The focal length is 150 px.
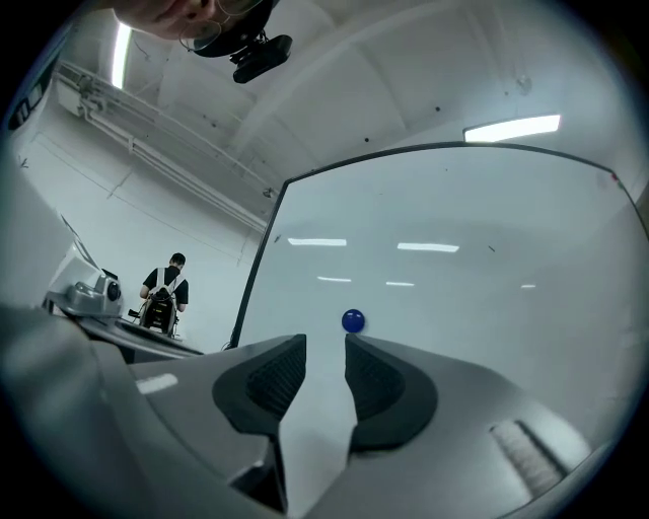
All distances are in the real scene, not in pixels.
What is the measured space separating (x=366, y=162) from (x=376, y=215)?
0.524 ft

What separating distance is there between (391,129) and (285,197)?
2162 millimetres

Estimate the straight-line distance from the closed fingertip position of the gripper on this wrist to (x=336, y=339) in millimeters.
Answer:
97

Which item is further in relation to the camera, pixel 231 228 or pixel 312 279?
pixel 231 228

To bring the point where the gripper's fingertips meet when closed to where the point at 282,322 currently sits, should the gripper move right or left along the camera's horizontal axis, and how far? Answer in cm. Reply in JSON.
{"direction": "left", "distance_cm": 6.2}

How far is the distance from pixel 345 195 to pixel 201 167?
9.017 ft

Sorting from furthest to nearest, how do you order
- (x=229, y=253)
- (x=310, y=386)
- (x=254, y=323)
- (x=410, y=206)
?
(x=229, y=253), (x=254, y=323), (x=410, y=206), (x=310, y=386)

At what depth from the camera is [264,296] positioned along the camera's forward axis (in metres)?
0.27

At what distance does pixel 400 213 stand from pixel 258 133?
2.65 metres

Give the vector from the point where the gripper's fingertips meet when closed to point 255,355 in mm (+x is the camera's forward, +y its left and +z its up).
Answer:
(-39, 29, 4)

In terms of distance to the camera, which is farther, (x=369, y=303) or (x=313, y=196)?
(x=313, y=196)

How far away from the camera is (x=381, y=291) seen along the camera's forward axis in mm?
188

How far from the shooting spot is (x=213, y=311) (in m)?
2.03

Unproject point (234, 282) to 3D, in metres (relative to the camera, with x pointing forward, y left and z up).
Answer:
(2.331, 1.509, -0.380)

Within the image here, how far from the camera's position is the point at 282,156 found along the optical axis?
85.02 inches

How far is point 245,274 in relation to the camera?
8.122 ft

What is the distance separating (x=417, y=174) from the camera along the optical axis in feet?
0.77

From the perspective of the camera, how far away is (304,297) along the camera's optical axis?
0.23 metres

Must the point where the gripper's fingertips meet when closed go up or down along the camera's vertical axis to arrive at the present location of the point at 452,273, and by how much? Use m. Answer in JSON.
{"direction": "up", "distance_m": 0.036}

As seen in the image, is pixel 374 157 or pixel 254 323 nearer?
pixel 254 323

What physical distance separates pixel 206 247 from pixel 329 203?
8.557 ft

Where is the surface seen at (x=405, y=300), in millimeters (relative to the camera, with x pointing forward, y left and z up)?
(171, -97, -50)

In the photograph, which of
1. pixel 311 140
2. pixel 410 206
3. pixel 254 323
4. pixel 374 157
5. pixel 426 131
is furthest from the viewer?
pixel 311 140

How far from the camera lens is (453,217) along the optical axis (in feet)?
0.59

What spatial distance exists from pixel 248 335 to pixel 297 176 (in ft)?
1.35

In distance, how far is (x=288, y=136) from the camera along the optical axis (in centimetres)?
185.2

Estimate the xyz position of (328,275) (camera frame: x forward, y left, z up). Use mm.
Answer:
(233, -4, -24)
